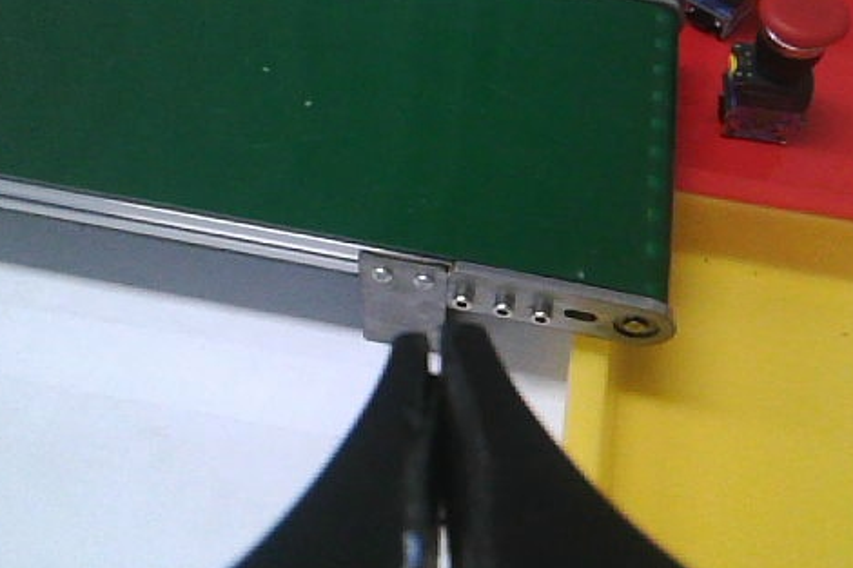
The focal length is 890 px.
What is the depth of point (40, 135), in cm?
34.3
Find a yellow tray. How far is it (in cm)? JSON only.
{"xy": [813, 445], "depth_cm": 35.3}
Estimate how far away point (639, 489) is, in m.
0.34
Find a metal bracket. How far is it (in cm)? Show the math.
Pixel: (411, 294)
Opposite edges: (364, 295), (667, 305)
Span in the image = sqrt((667 - 364)^2 + (305 - 295)^2) = 303 px
Actual span ≈ 11.2 cm
Distance from the camera = focal length * actual span / span in the image = 890 * 11.2 / 303 = 32.9 cm
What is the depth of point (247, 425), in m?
0.35
